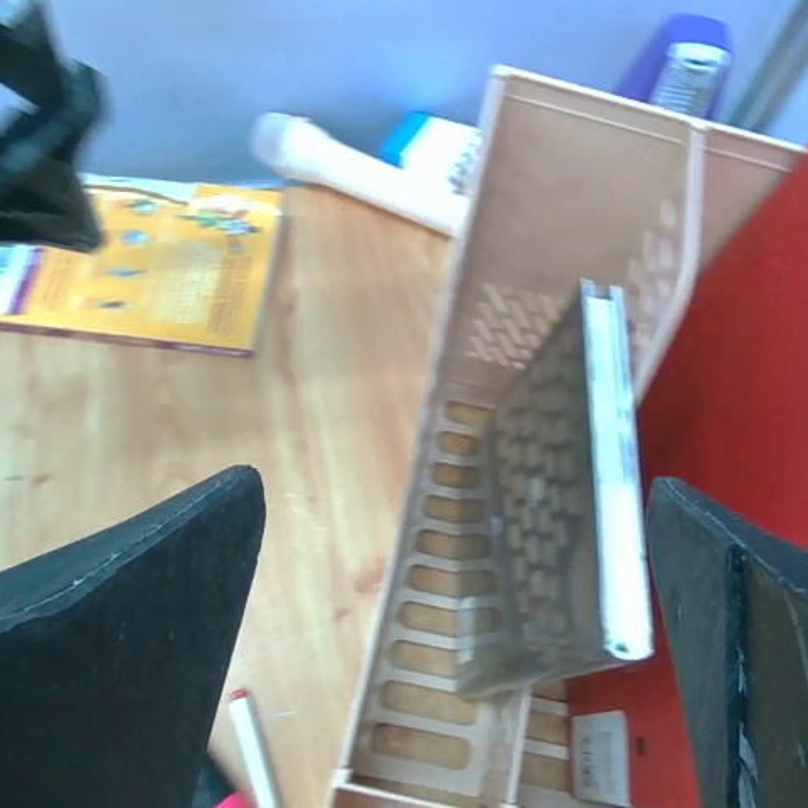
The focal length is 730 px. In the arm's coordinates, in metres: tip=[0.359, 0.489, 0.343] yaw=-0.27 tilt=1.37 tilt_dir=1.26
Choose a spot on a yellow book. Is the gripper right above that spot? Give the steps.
Yellow book: at (169, 290)
Going straight down, the gripper lands at: (374, 678)
Error right in the image ≈ -0.162 m
Error up in the image ≈ 0.251 m
Image right, in the arm's axes = (cos(yaw), sin(yaw)) = (cos(-0.27), sin(-0.27)) = (0.964, -0.267)
Image up, in the arm's axes = (-sin(yaw), cos(yaw)) = (0.267, 0.964)
Move = error right × image right + error up × image up = -0.162 × (0.964, -0.267) + 0.251 × (0.267, 0.964) = (-0.089, 0.285) m
Target = tip + move = (0.359, 0.489) + (-0.089, 0.285) = (0.270, 0.774) m
Length of the move = √((-0.089)² + 0.285²) = 0.299 m
Lined up (within 0.02 m)? 0.299 ≥ 0.02, so no
